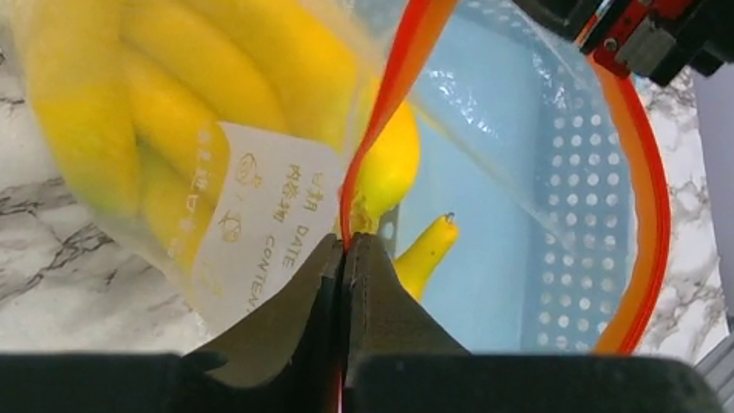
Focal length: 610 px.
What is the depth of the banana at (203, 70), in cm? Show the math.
Physical size ≈ 2.2 cm
Edges: (188, 89), (229, 40)
Size in pixels = sqrt((229 - 188)^2 + (89 - 40)^2) = 64 px
Depth = focal length * physical size / size in pixels = 610 * 2.2 / 64 = 21.0 cm
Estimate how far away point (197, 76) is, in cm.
21.2
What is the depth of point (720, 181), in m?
0.696
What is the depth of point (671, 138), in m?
0.630
